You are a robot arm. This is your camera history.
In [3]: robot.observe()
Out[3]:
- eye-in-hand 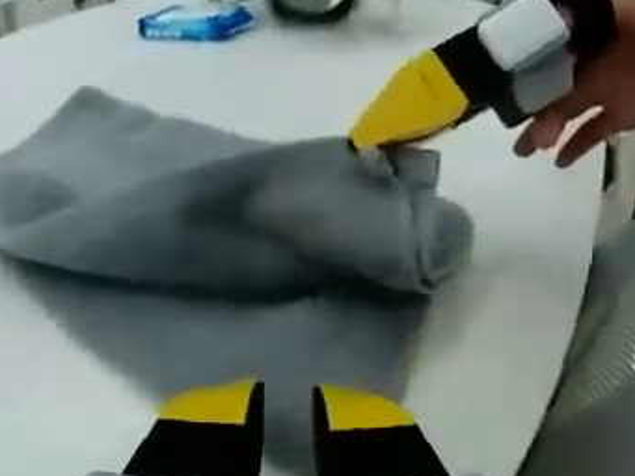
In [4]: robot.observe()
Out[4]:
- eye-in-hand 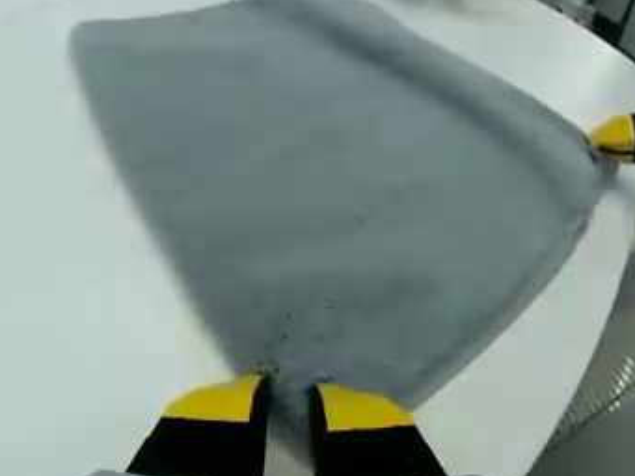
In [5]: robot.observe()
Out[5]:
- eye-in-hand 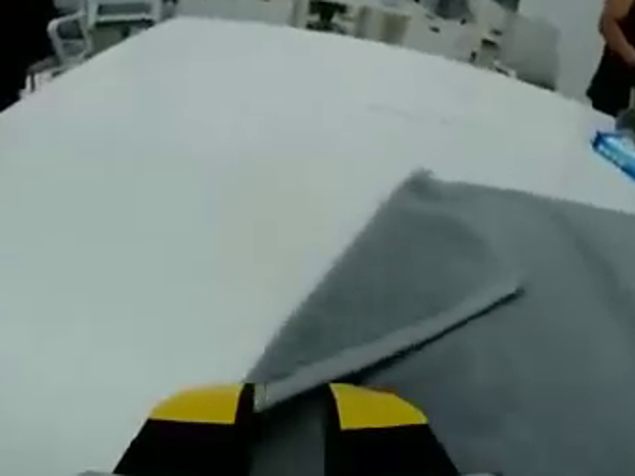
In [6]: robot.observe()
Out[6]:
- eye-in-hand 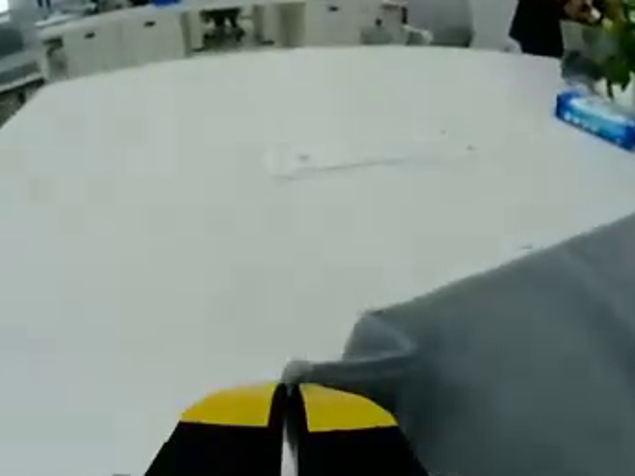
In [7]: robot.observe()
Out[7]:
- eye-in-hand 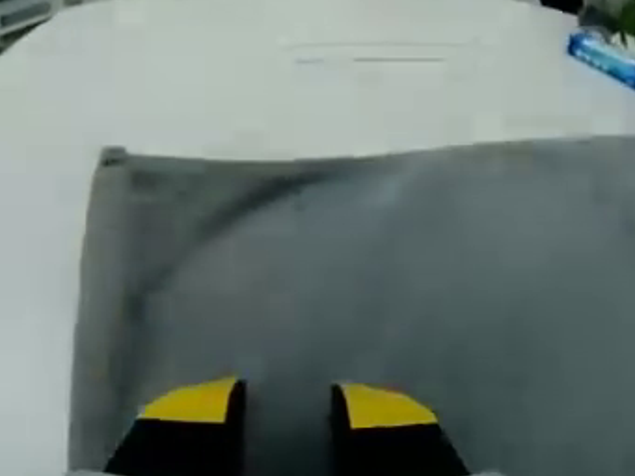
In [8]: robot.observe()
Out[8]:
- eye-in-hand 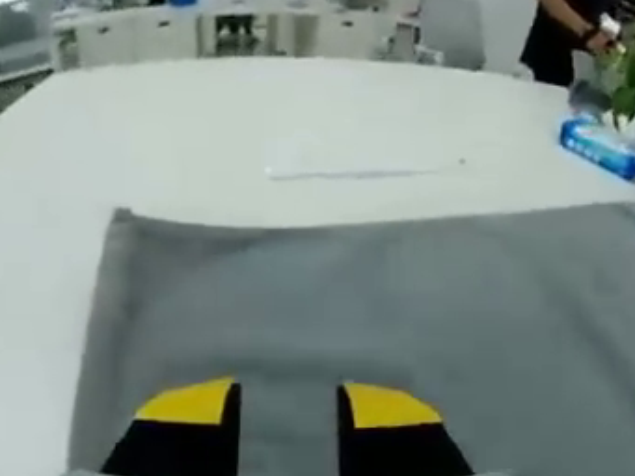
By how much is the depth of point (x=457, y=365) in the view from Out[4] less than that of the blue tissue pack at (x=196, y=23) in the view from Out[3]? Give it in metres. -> 0.36 metres.
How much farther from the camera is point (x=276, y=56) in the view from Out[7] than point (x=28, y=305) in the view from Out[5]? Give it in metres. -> 0.19 metres.
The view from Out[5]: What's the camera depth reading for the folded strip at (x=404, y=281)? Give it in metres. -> 0.24 metres.
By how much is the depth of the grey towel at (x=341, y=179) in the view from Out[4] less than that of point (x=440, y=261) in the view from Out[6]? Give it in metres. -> 0.10 metres.
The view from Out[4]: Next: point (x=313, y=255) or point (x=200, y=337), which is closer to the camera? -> Point (x=200, y=337).
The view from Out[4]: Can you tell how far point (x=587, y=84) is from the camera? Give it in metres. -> 0.49 metres.
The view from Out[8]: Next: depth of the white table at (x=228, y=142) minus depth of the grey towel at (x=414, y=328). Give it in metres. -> 0.21 metres.
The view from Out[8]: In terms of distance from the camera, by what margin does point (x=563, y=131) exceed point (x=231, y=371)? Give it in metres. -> 0.36 metres.
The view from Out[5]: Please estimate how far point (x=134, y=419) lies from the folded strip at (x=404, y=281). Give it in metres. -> 0.17 metres.
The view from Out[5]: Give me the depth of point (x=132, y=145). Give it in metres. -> 0.33 metres.
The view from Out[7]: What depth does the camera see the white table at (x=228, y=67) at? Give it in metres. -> 0.35 metres.
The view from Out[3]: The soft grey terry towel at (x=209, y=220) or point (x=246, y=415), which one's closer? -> Point (x=246, y=415).
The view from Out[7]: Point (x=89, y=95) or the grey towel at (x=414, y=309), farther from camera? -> Point (x=89, y=95).
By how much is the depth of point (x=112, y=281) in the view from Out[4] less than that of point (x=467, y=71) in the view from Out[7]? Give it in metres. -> 0.24 metres.
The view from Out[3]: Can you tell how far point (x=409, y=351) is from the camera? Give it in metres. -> 0.17 metres.
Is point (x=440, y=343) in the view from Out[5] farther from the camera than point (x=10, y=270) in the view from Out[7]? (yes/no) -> Yes.
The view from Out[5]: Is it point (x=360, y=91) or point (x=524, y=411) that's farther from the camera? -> Point (x=360, y=91).
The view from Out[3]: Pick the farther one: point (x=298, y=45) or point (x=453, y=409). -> Point (x=298, y=45).
